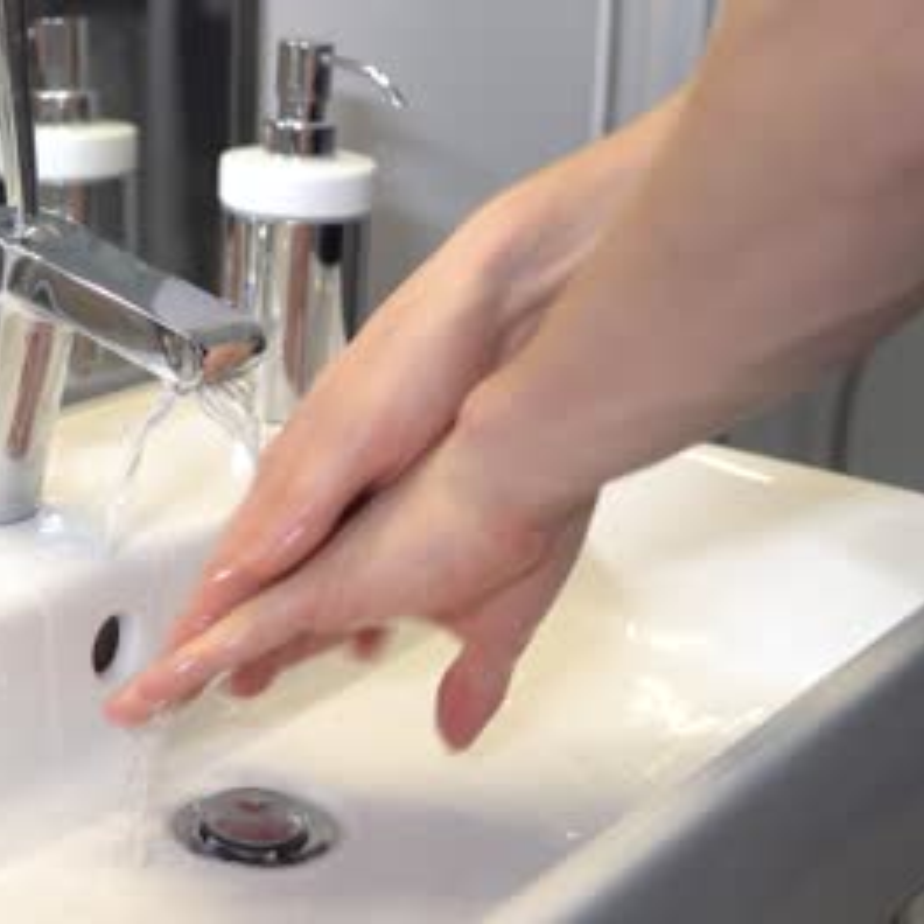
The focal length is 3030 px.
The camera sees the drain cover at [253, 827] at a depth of 107.9 cm.
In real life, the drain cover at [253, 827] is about 5.8 cm long.
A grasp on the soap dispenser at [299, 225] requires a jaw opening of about 5.9 cm.
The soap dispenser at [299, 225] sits 122.8 cm from the camera.
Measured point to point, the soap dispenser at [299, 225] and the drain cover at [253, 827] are 27.2 cm apart.
